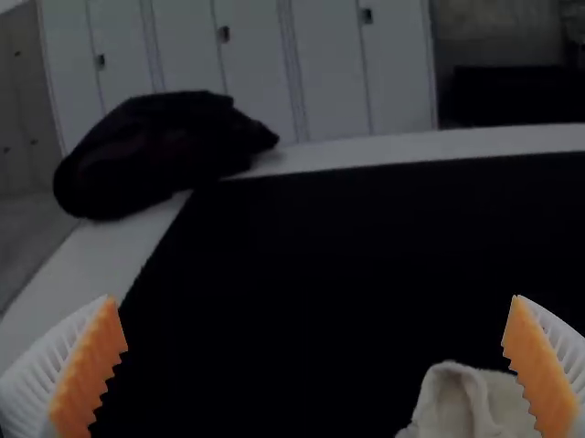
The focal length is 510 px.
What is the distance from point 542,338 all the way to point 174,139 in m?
0.82

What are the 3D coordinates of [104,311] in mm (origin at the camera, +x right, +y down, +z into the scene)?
(-48, 19, 102)

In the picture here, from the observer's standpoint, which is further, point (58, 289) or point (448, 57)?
point (448, 57)

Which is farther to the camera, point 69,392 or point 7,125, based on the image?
point 7,125

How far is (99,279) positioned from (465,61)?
376.3 cm

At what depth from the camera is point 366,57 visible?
179.3 cm

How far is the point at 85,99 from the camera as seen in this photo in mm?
2126

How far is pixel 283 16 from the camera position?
1.75 m

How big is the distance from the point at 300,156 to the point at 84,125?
1.66 metres

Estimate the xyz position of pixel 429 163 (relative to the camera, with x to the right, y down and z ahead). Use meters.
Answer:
(0.189, -0.110, 0.845)

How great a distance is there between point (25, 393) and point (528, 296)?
468 millimetres

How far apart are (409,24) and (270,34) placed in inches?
20.72

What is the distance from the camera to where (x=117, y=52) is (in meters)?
2.00

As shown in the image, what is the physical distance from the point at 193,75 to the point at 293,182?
1331mm

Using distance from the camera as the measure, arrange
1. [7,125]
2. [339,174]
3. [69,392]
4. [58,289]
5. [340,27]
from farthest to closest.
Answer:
[7,125]
[340,27]
[339,174]
[58,289]
[69,392]

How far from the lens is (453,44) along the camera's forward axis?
3.71 metres

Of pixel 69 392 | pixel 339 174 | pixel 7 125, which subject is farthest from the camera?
pixel 7 125

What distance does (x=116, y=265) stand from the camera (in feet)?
2.13

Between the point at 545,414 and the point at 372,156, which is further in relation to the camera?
the point at 372,156

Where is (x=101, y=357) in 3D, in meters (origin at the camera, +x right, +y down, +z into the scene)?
(-0.048, 0.029, 0.098)

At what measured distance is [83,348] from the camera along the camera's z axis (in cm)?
9.1

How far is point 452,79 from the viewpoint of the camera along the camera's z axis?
3838mm

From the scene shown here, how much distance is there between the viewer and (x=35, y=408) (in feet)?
0.24
